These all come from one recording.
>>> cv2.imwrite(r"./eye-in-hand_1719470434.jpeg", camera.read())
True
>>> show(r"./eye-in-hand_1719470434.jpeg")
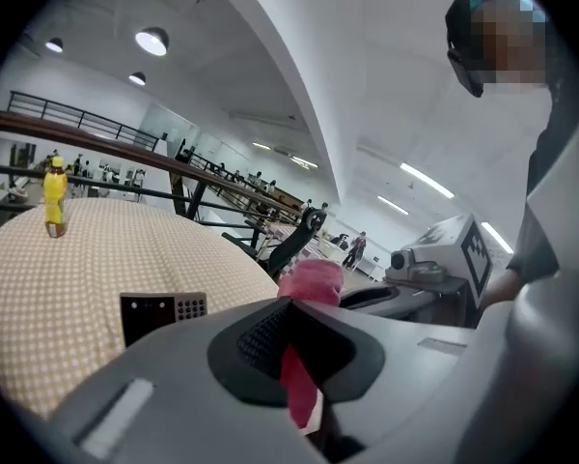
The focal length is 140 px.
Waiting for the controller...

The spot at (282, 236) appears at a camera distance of 1.65 m.
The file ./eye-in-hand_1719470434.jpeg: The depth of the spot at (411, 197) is 4.57 m.
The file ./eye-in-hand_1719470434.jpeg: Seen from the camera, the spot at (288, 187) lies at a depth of 6.33 m.
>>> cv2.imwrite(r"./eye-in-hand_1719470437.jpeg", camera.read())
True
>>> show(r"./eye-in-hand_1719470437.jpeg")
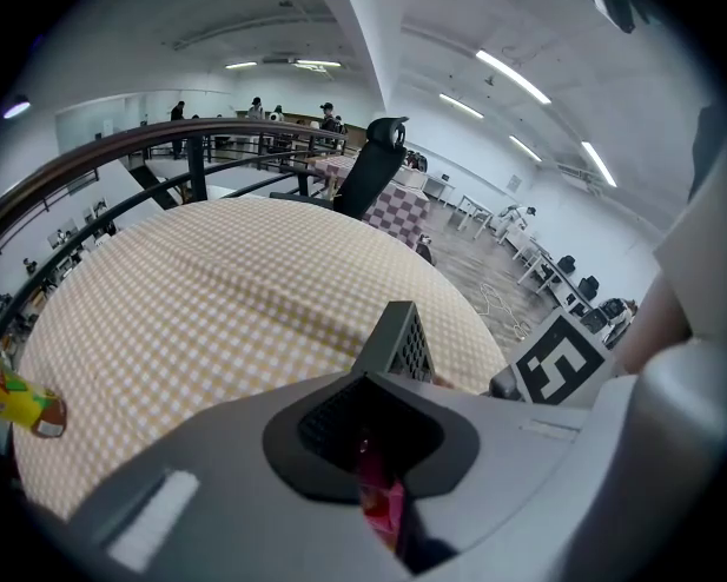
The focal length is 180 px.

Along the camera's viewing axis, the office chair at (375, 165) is 0.78 m out.
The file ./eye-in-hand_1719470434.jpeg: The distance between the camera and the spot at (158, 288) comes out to 0.30 m.
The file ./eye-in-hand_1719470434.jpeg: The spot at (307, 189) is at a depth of 6.19 m.
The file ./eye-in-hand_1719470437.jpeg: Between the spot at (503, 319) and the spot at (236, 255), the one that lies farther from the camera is the spot at (503, 319).
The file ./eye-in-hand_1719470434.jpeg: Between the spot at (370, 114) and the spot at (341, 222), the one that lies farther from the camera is the spot at (341, 222).
